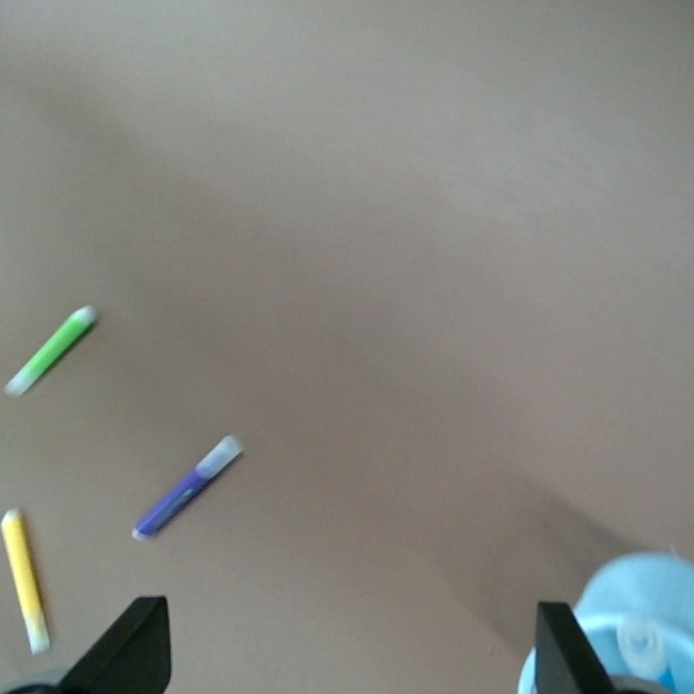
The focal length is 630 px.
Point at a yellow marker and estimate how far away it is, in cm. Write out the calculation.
Location: (24, 580)
Edges: (9, 511), (42, 650)
Size in pixels = sqrt((42 - 9)^2 + (650 - 511)^2) = 143 px
Actual size ≈ 13.6 cm
Distance from the camera = focal length * actual size / size in pixels = 630 * 13.6 / 143 = 59.9 cm
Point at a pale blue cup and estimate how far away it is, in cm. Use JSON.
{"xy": [673, 641], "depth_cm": 22.4}
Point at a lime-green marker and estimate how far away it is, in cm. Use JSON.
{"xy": [50, 350], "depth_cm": 56.2}
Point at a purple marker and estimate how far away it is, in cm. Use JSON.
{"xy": [184, 488], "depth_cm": 47.2}
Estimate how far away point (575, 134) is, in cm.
32.9
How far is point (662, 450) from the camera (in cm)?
31.2
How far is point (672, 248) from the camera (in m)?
0.307
